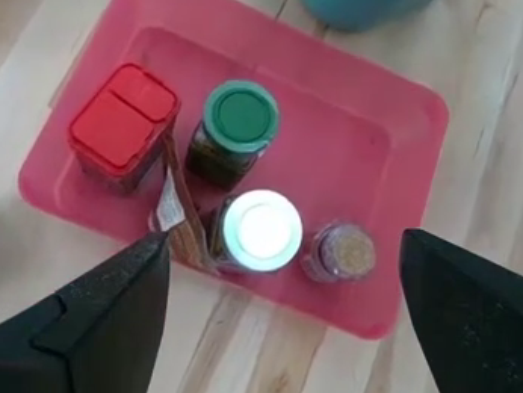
If the green-lidded jar at column 233, row 136 were pushed sideways until it fit snugly against the small spice jar at column 340, row 257, which way would it travel in the photo, right or left?
right
If this photo were mirrored horizontally, would the small spice jar at column 340, row 257 appear to the left or right of the green-lidded jar at column 233, row 136?
left
Which direction, left or right, would you tug the red-lidded container at column 120, row 127 to get it farther from the middle of the image?
left
